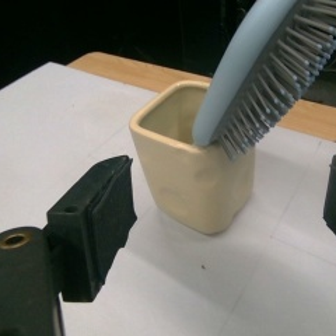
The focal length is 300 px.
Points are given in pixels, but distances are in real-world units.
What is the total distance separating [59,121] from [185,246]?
0.941 feet

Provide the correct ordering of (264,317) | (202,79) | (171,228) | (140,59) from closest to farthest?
(264,317), (171,228), (202,79), (140,59)

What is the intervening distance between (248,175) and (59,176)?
0.737 feet

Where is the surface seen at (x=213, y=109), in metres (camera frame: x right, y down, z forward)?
(0.024, -0.030, 0.158)

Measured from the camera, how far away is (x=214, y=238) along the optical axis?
27.2cm

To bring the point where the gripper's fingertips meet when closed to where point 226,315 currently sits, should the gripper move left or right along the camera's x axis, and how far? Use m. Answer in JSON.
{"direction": "right", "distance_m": 0.022}

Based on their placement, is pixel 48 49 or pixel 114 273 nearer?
pixel 114 273

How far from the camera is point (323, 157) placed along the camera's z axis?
12.41 inches

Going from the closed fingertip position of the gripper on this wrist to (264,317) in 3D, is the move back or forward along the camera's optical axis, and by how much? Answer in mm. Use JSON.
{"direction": "forward", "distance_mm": 107}

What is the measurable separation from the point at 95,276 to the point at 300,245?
221 mm

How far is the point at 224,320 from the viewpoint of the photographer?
0.22 meters

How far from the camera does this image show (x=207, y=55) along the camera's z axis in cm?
162.8

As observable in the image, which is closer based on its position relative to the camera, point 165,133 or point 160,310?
point 160,310

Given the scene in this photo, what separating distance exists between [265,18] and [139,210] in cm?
23.0

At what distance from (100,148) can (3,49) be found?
936 millimetres

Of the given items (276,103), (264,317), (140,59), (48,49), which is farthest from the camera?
(140,59)

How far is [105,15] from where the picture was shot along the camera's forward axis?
4.528 ft

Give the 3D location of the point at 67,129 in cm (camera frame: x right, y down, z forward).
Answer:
(-13.6, -5.3, 43.9)

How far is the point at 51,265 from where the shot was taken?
0.07 meters

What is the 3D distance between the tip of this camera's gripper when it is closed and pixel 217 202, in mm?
130

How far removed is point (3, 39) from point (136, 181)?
3.341 feet

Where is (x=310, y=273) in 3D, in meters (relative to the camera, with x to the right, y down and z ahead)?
(0.115, 0.085, 0.232)

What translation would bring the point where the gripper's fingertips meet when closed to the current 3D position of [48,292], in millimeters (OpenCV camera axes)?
(-44, 13, -54)

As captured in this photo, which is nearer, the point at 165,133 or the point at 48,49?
the point at 165,133

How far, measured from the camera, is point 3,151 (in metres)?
0.43

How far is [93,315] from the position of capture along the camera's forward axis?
9.72 inches

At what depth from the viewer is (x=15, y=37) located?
3.724 feet
